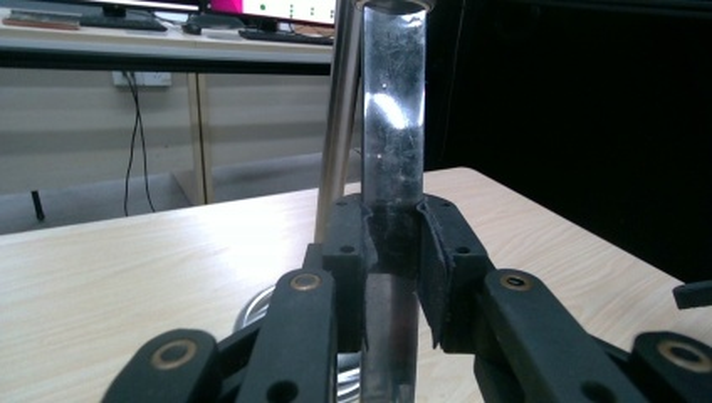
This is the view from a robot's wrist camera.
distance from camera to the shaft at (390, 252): 9.6cm
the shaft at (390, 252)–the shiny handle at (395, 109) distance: 3.8cm
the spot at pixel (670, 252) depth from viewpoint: 106.1cm
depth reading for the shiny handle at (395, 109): 9.6cm
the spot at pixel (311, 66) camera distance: 119.9cm
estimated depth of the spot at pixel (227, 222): 47.1cm
